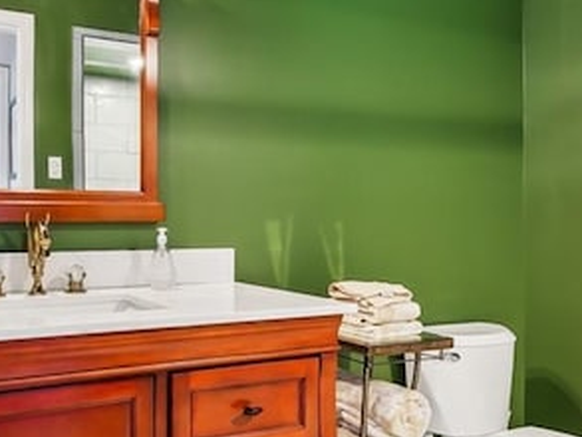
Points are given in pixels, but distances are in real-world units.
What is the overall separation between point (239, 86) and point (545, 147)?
52.4 inches

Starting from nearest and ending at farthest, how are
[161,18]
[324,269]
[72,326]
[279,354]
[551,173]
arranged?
[72,326] → [279,354] → [161,18] → [324,269] → [551,173]

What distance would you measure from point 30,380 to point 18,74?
871mm

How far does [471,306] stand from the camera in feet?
8.78

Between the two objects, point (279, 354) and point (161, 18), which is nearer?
point (279, 354)

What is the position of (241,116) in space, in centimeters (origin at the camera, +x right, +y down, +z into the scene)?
(-17, -32, 209)

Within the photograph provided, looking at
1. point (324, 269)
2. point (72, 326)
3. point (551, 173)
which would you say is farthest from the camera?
point (551, 173)

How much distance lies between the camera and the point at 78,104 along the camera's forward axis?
1752 mm

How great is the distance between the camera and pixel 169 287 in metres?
1.81

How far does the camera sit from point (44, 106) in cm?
168

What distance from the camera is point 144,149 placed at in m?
1.86

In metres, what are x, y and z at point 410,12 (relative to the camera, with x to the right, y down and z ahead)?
(0.41, -0.74, 2.50)

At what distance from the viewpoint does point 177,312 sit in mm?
1369

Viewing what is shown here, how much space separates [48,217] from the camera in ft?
5.48

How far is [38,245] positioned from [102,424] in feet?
1.87

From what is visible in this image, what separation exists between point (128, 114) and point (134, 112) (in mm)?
20

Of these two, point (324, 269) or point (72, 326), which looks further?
point (324, 269)

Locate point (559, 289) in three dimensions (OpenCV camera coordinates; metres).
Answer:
(0.99, 0.27, 2.72)

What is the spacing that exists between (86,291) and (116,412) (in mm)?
536

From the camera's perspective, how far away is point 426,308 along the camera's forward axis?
2.54 m

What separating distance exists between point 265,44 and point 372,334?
98 centimetres

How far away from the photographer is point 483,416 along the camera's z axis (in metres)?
2.29
